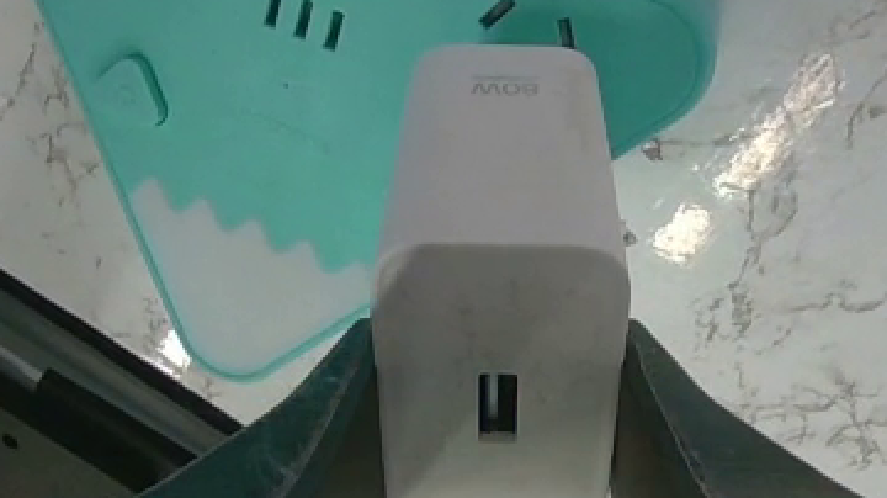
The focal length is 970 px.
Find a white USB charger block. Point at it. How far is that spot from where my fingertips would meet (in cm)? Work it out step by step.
Where the fingertips would meet: pixel (500, 336), depth ≈ 14.9 cm
White USB charger block: pixel (498, 321), depth ≈ 12.0 cm
Forward = object depth - fingertip depth = 12.0 - 14.9 = -2.9 cm
Right of the fingertips ≈ 0.0 cm
Down from the fingertips ≈ -0.6 cm
Distance = sqrt(forward^2 + right^2 + down^2) = sqrt((-2.9)^2 + 0.0^2 + (-0.6)^2) = 3.0 cm
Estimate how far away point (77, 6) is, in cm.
19.4
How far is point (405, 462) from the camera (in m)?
0.129
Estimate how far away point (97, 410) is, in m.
0.322
